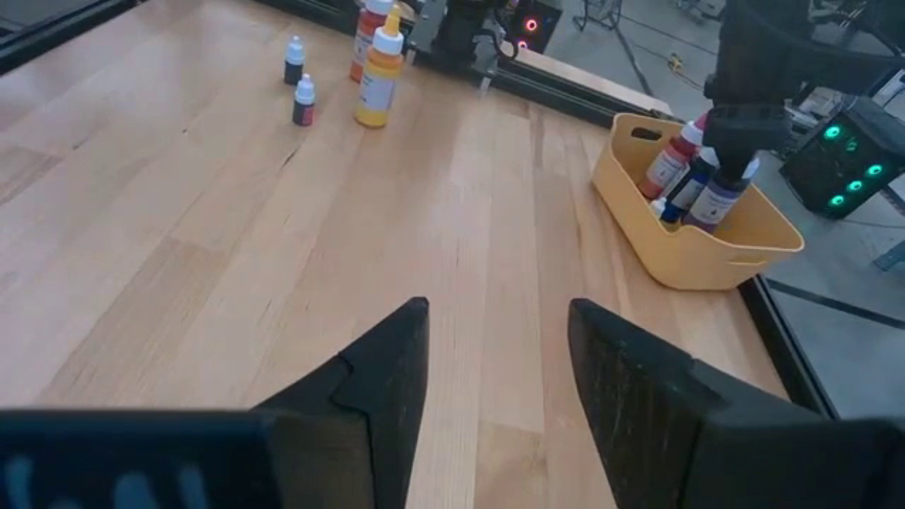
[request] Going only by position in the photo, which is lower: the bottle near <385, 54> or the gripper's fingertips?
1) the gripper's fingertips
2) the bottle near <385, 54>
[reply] 1
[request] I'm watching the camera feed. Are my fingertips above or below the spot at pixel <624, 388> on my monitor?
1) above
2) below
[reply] 1
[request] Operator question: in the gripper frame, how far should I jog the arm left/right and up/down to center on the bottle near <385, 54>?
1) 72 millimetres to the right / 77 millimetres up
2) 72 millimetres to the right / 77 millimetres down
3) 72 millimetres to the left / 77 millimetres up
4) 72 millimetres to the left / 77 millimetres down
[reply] 3
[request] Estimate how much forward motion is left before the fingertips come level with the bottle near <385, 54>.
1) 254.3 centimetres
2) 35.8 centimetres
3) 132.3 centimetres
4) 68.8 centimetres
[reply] 2
